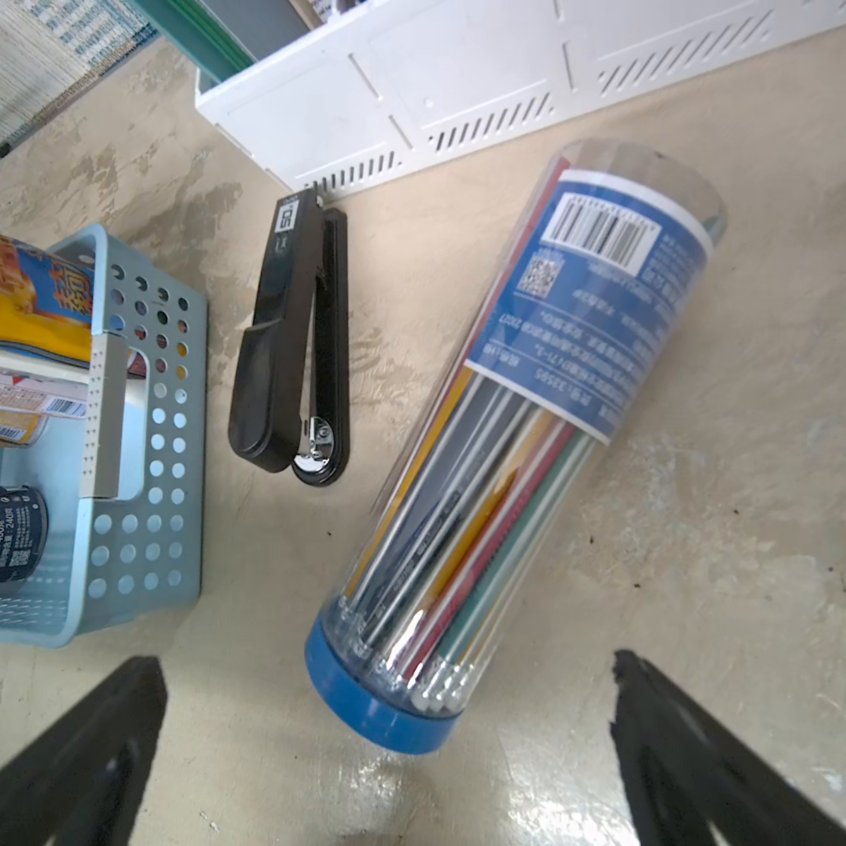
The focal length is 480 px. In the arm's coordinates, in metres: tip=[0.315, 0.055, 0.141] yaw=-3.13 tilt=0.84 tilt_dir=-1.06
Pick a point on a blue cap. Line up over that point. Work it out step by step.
Blue cap: at (404, 732)
Where the gripper would land: (529, 615)
Offset right in the image ≈ -0.033 m
Offset up in the image ≈ -0.033 m
Image right, in the arm's axes = (cos(yaw), sin(yaw)) = (cos(-3.13), sin(-3.13)) = (-1.000, -0.012)
Image up, in the arm's axes = (-sin(yaw), cos(yaw)) = (0.012, -1.000)
Move = offset right × image right + offset up × image up = -0.033 × (-1.000, -0.012) + (-0.033) × (0.012, -1.000) = (0.033, 0.033) m
New position = tip + move = (0.315, 0.055) + (0.033, 0.033) = (0.348, 0.088) m
Length of the move = √(0.033² + 0.033²) = 0.047 m
Lined up already (within 0.02 m)? 0.047 ≥ 0.02, so no
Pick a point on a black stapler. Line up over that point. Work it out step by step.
Black stapler: at (277, 438)
Where the gripper would land: (529, 615)
Offset right in the image ≈ -0.097 m
Offset up in the image ≈ 0.071 m
Image right, in the arm's axes = (cos(yaw), sin(yaw)) = (cos(-3.13), sin(-3.13)) = (-1.000, -0.012)
Image up, in the arm's axes = (-sin(yaw), cos(yaw)) = (0.012, -1.000)
Move = offset right × image right + offset up × image up = -0.097 × (-1.000, -0.012) + 0.071 × (0.012, -1.000) = (0.098, -0.070) m
New position = tip + move = (0.315, 0.055) + (0.098, -0.070) = (0.413, -0.015) m
Length of the move = √(0.098² + (-0.070)²) = 0.120 m
Lined up already (within 0.02 m)? 0.120 ≥ 0.02, so no
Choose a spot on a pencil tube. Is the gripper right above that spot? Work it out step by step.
Pencil tube: at (620, 227)
Where the gripper would land: (529, 615)
Offset right in the image ≈ 0.052 m
Offset up in the image ≈ 0.117 m
Image right, in the arm's axes = (cos(yaw), sin(yaw)) = (cos(-3.13), sin(-3.13)) = (-1.000, -0.012)
Image up, in the arm's axes = (-sin(yaw), cos(yaw)) = (0.012, -1.000)
Move = offset right × image right + offset up × image up = 0.052 × (-1.000, -0.012) + 0.117 × (0.012, -1.000) = (-0.051, -0.118) m
New position = tip + move = (0.315, 0.055) + (-0.051, -0.118) = (0.264, -0.063) m
Length of the move = √((-0.051)² + (-0.118)²) = 0.129 m
Lined up (within 0.02 m)? 0.129 ≥ 0.02, so no
